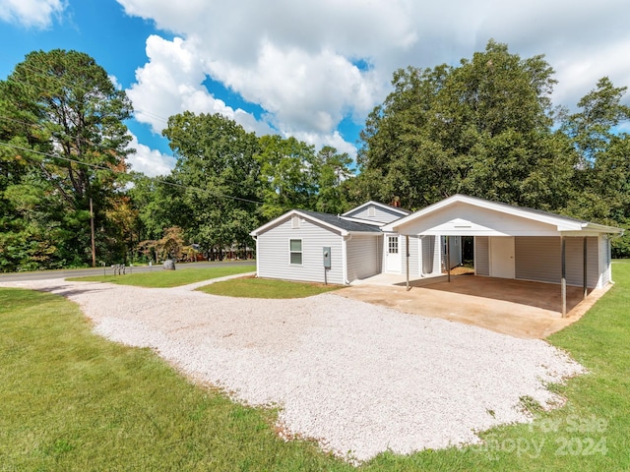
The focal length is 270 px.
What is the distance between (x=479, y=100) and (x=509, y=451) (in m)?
22.9

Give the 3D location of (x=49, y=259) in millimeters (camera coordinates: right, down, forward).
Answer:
(-20257, 1766, 20609)

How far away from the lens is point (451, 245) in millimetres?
17531

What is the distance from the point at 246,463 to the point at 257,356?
7.13 ft

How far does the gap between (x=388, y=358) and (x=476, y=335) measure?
2258 millimetres

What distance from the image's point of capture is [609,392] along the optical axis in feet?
11.2

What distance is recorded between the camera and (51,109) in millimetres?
21703

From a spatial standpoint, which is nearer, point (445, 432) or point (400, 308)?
point (445, 432)

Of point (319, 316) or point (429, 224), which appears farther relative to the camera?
point (429, 224)

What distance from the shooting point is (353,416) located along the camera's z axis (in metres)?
2.99

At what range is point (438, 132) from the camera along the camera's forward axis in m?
18.6

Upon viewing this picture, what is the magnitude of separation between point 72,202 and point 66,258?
485 centimetres

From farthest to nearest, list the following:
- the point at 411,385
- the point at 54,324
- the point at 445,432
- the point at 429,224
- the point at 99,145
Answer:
the point at 99,145 > the point at 429,224 > the point at 54,324 > the point at 411,385 > the point at 445,432

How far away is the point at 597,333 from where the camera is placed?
5422mm

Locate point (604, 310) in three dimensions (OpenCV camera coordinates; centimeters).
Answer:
(758, 194, 705)

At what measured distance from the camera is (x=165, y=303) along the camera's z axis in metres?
8.41

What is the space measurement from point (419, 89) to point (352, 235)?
18.8 m

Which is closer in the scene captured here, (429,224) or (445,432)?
(445,432)

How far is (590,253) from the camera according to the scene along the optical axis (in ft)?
33.0

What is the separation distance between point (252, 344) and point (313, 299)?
3.94m

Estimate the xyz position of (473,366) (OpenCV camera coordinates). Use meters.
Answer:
(2.41, 1.98, 4.10)

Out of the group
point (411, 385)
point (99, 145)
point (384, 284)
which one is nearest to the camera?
point (411, 385)

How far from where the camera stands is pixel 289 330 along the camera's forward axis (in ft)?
18.9
